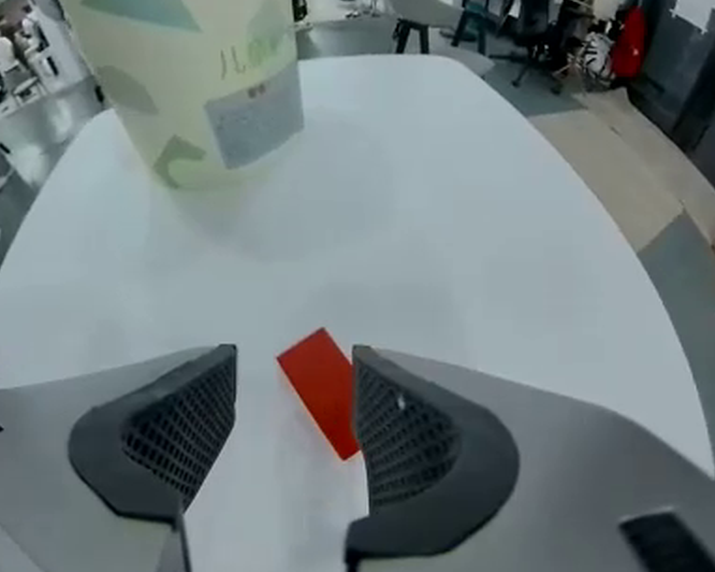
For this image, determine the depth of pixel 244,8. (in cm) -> 10.5 centimetres
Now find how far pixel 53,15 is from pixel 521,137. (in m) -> 4.333 metres
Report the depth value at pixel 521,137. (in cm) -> 26.5 centimetres
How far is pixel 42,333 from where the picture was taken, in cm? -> 14.0 centimetres
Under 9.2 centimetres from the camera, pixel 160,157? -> No
